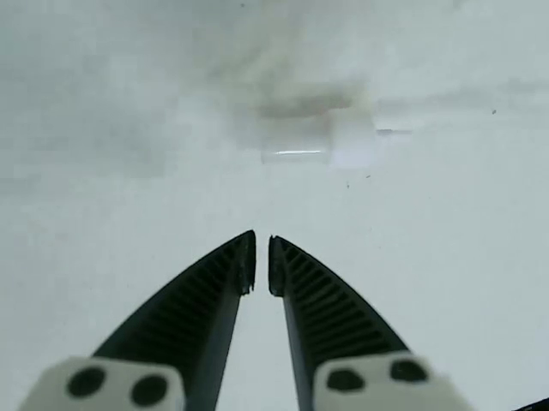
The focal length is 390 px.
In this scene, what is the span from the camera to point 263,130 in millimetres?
154

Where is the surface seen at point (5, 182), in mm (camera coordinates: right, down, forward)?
(-103, -9, 143)

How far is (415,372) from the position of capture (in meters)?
0.08

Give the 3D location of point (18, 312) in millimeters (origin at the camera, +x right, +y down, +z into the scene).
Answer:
(-124, 50, 180)

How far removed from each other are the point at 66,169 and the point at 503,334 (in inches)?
11.05

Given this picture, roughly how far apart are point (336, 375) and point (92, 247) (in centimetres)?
13.2

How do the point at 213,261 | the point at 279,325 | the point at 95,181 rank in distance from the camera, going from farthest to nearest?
the point at 279,325 → the point at 95,181 → the point at 213,261

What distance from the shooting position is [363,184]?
0.18m

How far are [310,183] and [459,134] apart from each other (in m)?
0.07

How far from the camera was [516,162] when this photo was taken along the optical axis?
0.625ft

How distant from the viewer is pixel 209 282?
11.0cm

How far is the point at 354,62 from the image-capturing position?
0.15 m

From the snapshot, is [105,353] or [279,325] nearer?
[105,353]

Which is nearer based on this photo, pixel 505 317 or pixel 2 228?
pixel 2 228

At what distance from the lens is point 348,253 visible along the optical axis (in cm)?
19.7

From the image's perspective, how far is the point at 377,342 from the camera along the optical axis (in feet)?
0.29

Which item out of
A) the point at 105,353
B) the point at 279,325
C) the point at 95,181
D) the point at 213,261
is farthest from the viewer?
the point at 279,325

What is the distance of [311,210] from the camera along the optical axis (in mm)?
178

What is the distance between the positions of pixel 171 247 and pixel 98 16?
94 millimetres

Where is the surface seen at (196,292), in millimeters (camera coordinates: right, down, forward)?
(-24, 24, 105)

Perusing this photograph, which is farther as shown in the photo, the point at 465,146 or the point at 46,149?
the point at 465,146

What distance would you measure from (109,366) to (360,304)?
6.0 centimetres

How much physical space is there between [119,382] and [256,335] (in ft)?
0.48
